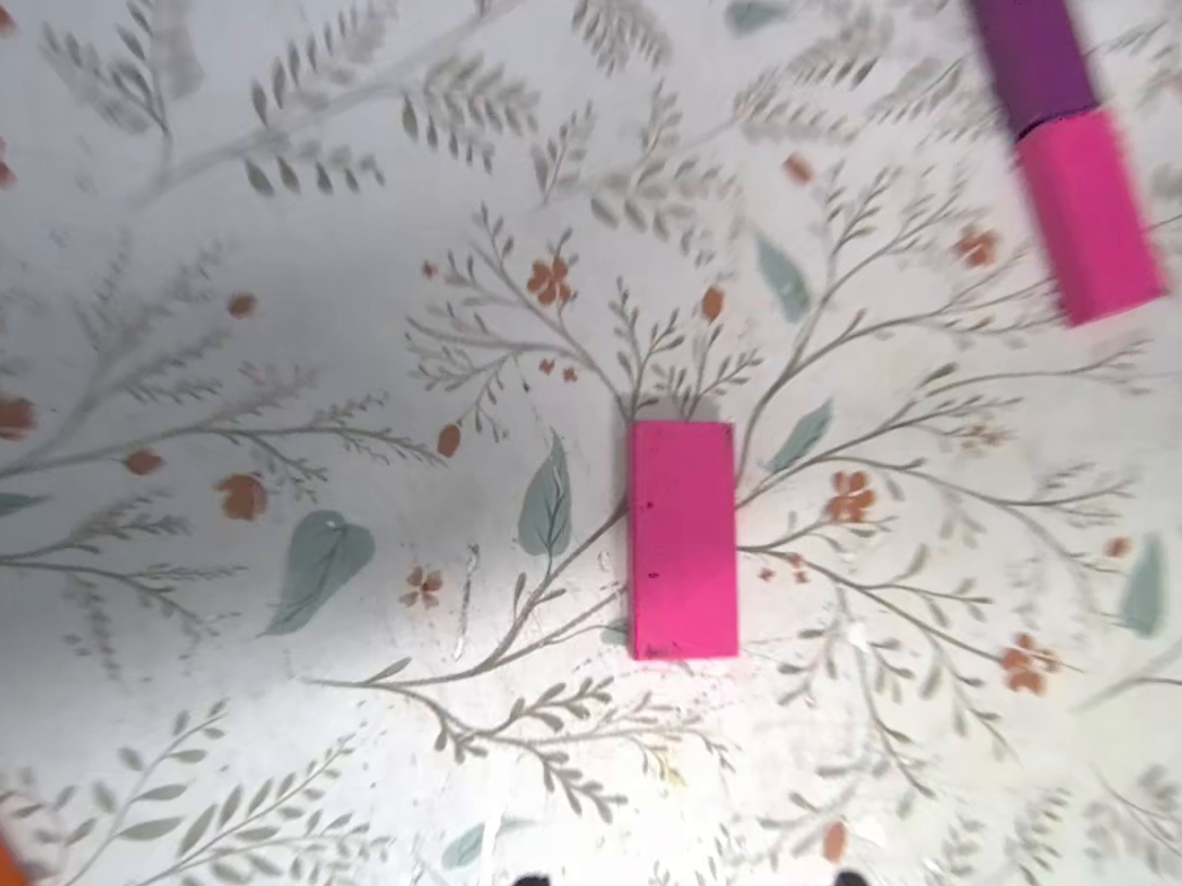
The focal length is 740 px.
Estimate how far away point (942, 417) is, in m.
0.23
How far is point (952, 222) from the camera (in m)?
0.23
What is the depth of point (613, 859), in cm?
19.7
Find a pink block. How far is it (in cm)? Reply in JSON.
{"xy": [686, 565], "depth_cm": 19.4}
